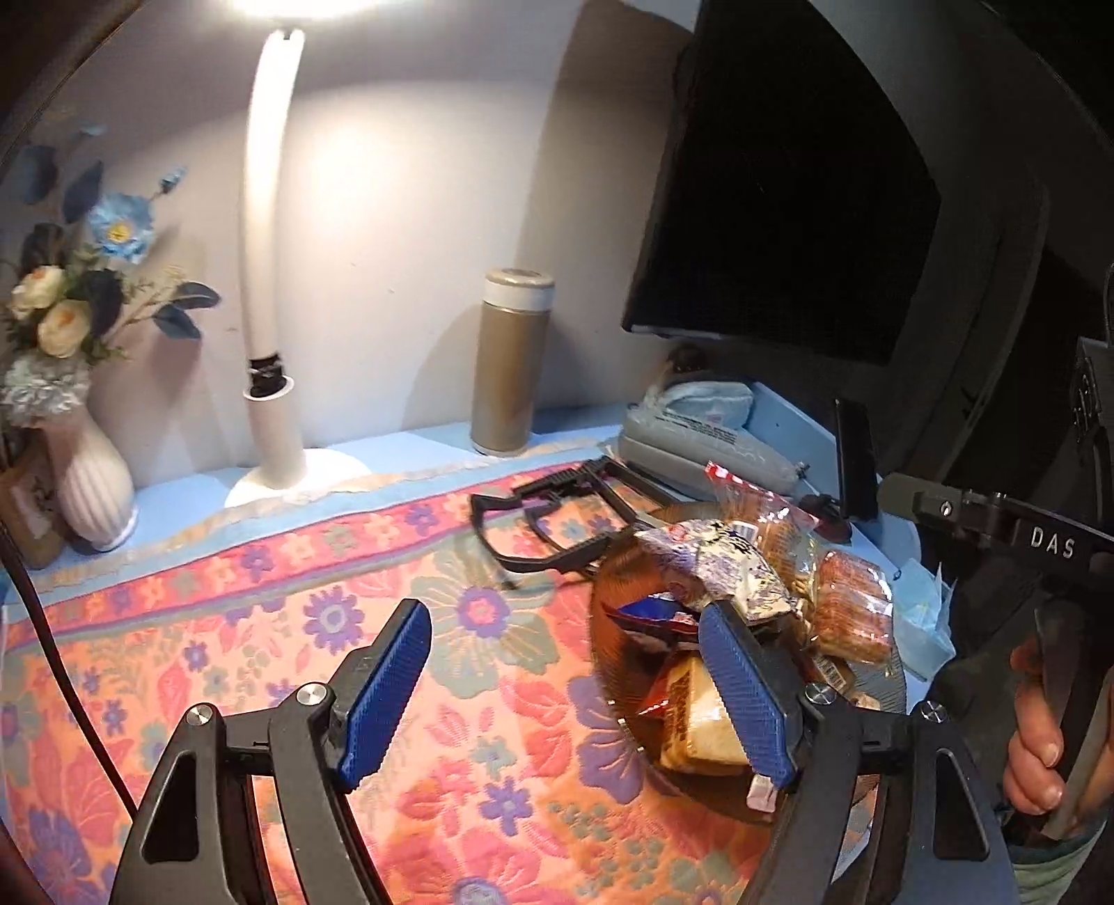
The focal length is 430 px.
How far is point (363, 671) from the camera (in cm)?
7.9
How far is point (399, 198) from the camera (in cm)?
31.0
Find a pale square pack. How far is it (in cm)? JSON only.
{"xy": [696, 725], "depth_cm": 20.9}
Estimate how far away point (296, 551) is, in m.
0.29
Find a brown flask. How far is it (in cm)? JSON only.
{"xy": [512, 363], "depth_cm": 41.2}
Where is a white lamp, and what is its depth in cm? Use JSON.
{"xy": [268, 347], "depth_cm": 28.0}
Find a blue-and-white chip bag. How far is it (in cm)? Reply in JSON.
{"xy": [724, 570], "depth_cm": 21.7}
